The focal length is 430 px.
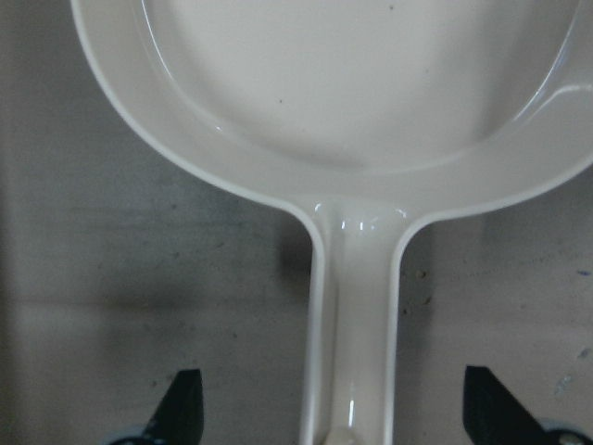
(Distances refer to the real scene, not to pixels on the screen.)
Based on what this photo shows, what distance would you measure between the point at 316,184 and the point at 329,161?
0.043 ft

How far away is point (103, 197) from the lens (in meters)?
0.215

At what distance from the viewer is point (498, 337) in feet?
0.744

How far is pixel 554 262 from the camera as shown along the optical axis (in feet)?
0.721

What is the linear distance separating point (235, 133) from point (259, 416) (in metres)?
0.152

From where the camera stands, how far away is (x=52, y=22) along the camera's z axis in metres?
0.200

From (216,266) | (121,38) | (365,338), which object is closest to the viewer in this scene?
(365,338)

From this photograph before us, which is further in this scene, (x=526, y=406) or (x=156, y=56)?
(x=526, y=406)

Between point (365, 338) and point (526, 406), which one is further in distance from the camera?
point (526, 406)

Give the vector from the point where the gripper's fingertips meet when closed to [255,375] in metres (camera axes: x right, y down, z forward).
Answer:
(-0.035, 0.024, 0.071)

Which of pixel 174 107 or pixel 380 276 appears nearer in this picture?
pixel 380 276

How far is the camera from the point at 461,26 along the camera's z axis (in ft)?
0.656

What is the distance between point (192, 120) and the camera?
0.207 m

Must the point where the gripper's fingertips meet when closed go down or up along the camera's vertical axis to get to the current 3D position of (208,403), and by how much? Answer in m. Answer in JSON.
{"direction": "down", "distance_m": 0.041}

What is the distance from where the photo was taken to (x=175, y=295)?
0.733 feet

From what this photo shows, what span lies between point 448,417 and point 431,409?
1.1 centimetres

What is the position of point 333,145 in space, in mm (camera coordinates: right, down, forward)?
(17, -38, 209)

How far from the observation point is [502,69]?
8.00 inches

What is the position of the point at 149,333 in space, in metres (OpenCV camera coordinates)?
(-0.078, 0.058, 0.227)

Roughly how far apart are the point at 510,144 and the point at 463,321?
0.092 meters

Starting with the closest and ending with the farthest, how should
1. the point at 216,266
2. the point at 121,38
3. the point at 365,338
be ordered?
the point at 365,338 < the point at 121,38 < the point at 216,266

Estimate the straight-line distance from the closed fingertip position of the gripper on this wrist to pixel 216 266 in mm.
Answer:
88

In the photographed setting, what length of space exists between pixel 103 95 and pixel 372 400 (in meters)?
0.179

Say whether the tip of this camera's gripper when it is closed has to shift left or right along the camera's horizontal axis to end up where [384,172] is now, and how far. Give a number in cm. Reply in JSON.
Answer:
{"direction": "right", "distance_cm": 3.0}

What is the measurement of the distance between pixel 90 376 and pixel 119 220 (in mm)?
89

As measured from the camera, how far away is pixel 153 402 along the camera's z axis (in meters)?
0.234

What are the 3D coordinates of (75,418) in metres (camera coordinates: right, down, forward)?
(-0.123, 0.108, 0.236)
